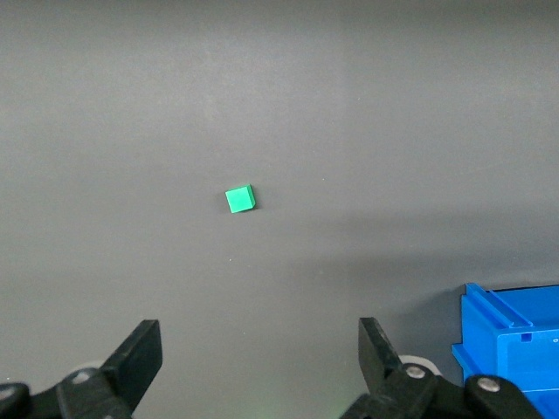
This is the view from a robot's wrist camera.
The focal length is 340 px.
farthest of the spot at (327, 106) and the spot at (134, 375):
The spot at (327, 106).
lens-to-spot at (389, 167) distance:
54.1 cm.
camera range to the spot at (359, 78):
51.3 cm.
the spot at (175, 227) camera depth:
58.3 cm.
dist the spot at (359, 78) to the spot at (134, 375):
50.2 cm.
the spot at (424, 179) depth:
54.2 cm.
